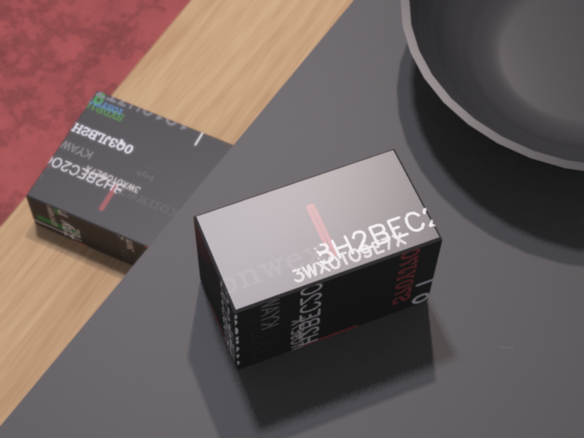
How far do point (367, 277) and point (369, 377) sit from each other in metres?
0.04

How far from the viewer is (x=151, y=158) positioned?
798 mm

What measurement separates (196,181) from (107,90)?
115.1 centimetres

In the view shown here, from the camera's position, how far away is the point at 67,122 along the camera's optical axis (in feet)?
6.15

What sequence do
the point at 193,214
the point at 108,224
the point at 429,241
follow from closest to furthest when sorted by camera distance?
the point at 429,241
the point at 193,214
the point at 108,224

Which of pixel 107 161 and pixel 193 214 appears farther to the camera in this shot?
pixel 107 161

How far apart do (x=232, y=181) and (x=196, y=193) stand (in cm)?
1.3

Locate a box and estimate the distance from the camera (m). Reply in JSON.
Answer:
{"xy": [316, 257], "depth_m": 0.366}

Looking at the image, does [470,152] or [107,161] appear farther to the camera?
[107,161]

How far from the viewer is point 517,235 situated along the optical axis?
0.42 m

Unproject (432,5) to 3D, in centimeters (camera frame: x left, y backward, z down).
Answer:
(-5.0, -44.7, -7.7)

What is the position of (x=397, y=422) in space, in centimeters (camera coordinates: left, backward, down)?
(-3.3, -38.5, 6.3)

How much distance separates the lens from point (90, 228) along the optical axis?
78.0cm

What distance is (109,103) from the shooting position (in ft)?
2.69

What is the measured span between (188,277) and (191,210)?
0.03 metres

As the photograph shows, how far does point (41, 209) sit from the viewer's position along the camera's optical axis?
789 mm

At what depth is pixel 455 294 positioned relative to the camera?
0.41 m

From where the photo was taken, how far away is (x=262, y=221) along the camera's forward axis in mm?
372
